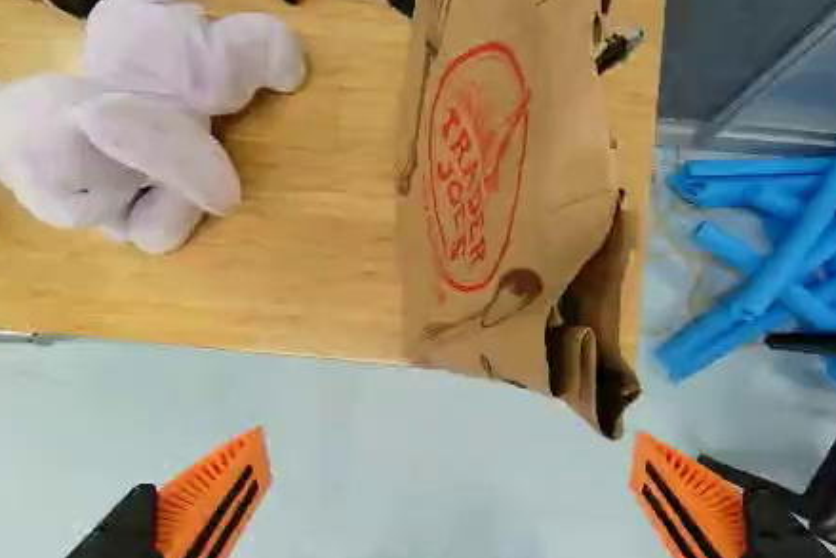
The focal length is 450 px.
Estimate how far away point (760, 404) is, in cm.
125.9
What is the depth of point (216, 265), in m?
0.534
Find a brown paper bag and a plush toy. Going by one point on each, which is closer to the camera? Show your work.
Brown paper bag: at (517, 223), depth ≈ 29.9 cm
Plush toy: at (109, 147), depth ≈ 36.5 cm
Depths: 29.9 < 36.5
Answer: brown paper bag
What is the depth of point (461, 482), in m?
1.231
